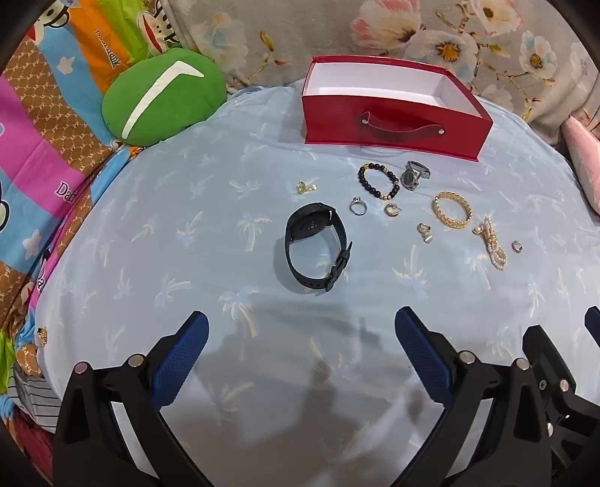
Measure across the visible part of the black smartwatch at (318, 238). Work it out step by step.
Actual size ~ 8.0 cm
Edges: (309, 287), (325, 204)
Size in the image = sqrt((325 - 309)**2 + (287 - 204)**2) = 85 px
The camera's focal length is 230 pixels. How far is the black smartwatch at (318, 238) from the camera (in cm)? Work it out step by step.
Distance = focal length * actual size / size in the image = 230 * 8.0 / 85 = 21.6 cm
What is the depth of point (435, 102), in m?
0.410
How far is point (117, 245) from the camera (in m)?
0.274
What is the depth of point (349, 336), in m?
0.182
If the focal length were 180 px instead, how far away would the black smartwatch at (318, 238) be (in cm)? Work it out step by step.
Distance = focal length * actual size / size in the image = 180 * 8.0 / 85 = 16.9 cm
